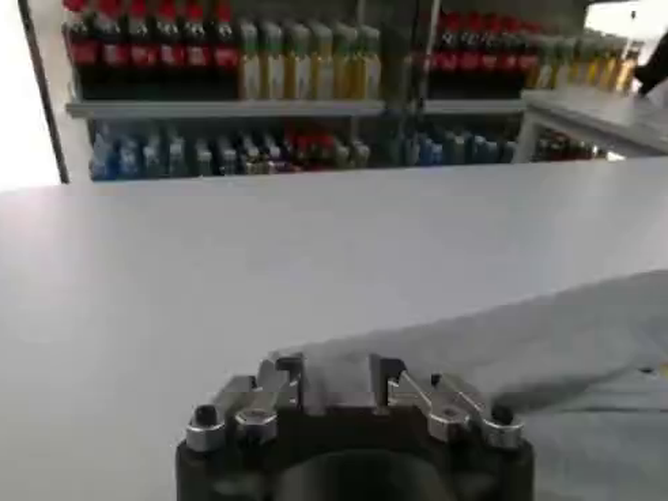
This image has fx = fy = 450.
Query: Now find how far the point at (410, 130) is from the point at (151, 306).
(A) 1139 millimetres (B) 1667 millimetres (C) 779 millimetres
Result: A
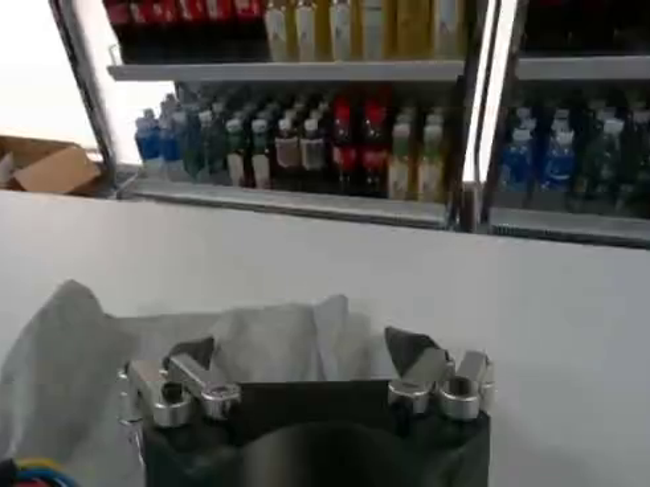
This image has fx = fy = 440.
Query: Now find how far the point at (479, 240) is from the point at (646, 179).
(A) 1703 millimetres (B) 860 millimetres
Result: B
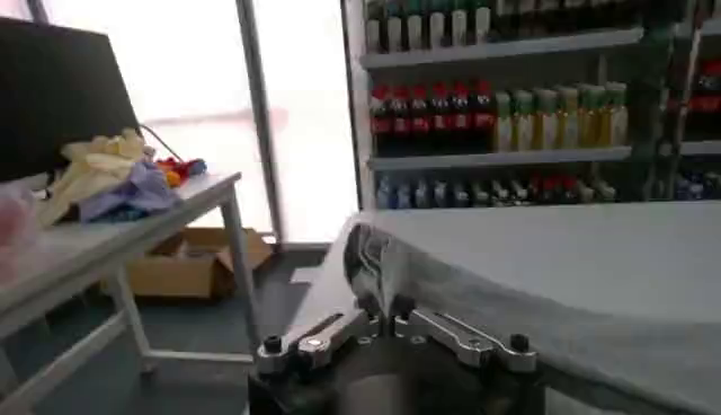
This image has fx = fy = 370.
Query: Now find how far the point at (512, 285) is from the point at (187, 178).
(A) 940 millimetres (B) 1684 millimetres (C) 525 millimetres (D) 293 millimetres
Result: A
